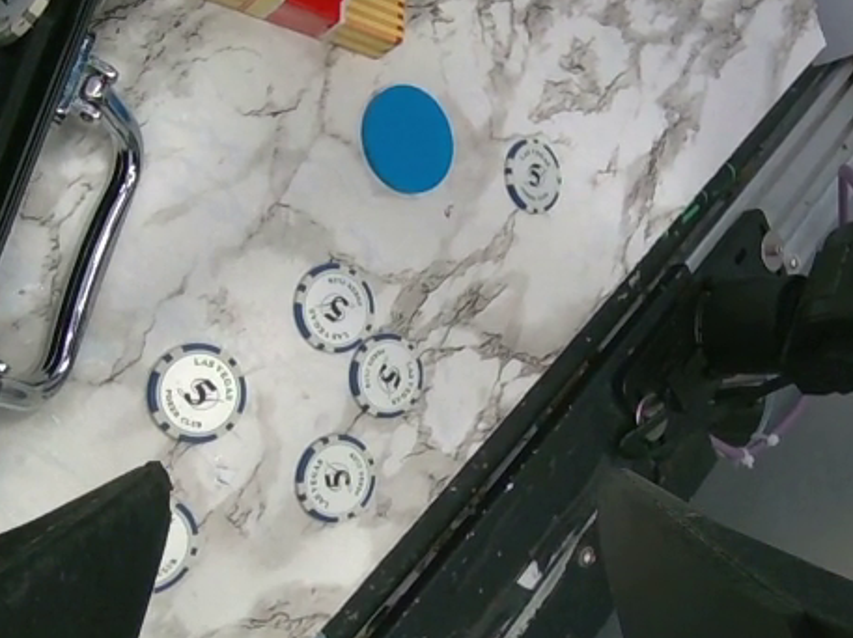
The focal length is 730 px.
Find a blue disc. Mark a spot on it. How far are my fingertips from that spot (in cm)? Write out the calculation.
Where the fingertips would meet: at (382, 487), depth ≈ 14.9 cm
Blue disc: at (405, 125), depth ≈ 34.6 cm
Ahead = object depth - fingertip depth = 34.6 - 14.9 = 19.7 cm
Right of the fingertips ≈ 0.3 cm
Down from the fingertips ≈ -14.6 cm
Distance = √(ahead² + right² + down²) = √(19.7² + 0.3² + (-14.6)²) = 24.5 cm
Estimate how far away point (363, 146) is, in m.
0.336
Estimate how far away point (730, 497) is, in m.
0.525
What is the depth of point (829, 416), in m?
0.605
